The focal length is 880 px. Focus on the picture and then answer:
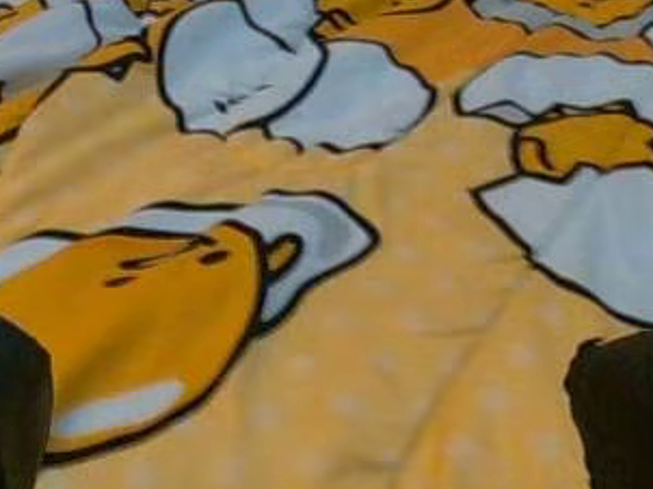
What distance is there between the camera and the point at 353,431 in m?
0.313

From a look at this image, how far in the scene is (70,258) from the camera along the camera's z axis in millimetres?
372

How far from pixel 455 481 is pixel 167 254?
15.7 cm

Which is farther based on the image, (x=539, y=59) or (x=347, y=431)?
(x=539, y=59)

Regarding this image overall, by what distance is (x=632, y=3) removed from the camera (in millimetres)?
678

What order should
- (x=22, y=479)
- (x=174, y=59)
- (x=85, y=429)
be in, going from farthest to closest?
(x=174, y=59)
(x=85, y=429)
(x=22, y=479)

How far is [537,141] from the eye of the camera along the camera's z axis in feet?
1.582

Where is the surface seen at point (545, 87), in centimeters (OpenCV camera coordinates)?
(13.0, -9.3, 54.1)

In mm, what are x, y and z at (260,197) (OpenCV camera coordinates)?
(-33, -23, 428)

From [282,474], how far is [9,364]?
22.3cm

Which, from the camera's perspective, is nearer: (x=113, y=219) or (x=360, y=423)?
(x=360, y=423)

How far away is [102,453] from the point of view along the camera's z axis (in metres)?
0.305

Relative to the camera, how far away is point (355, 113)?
508 mm

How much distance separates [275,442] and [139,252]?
0.117 meters

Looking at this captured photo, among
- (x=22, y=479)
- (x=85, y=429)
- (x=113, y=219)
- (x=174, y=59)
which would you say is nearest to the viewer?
(x=22, y=479)

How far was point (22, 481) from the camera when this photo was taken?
88 millimetres

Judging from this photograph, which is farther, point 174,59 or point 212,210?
point 174,59

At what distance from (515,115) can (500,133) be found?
1.03 inches

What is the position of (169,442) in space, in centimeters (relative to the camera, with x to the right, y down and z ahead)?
(-5.7, 7.2, 31.0)

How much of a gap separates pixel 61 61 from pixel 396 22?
0.239 meters

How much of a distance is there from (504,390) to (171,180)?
0.656 feet

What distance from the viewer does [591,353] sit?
108 millimetres

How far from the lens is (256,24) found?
1.962 feet
